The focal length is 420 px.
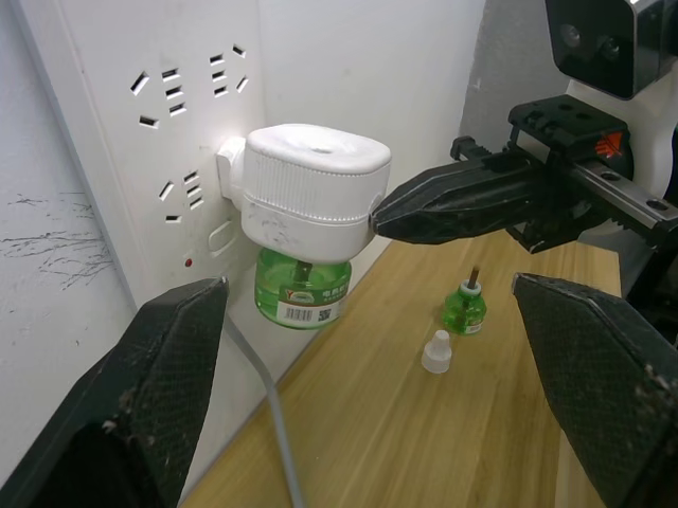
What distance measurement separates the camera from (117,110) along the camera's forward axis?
5.64 inches

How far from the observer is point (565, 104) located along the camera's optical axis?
177mm

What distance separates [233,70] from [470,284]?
11.92 inches

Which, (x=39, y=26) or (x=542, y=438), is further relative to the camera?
(x=542, y=438)

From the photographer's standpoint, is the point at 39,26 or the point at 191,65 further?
the point at 191,65

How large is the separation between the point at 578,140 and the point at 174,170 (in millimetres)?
161

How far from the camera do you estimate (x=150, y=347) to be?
66 mm

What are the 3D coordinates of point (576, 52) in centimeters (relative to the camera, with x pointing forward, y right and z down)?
(15.5, 9.0, -7.4)

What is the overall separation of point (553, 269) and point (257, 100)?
441 mm

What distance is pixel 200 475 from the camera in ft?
0.97

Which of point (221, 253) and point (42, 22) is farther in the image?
point (221, 253)

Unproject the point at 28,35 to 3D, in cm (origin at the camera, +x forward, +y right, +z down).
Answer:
(11.6, -8.7, -6.0)

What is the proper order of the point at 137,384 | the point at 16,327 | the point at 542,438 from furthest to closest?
the point at 542,438 → the point at 16,327 → the point at 137,384

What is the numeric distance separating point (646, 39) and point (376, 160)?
9.4 cm

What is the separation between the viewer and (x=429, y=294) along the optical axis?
1.531 feet

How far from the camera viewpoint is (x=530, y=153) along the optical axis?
179 millimetres

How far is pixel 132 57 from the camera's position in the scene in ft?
0.47

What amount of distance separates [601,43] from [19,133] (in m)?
0.20

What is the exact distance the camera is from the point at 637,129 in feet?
0.54

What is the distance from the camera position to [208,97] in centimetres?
18.4

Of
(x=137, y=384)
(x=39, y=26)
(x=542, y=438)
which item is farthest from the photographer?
(x=542, y=438)

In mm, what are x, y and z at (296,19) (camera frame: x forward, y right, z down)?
(255, -25, -141)

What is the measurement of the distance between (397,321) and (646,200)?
303mm
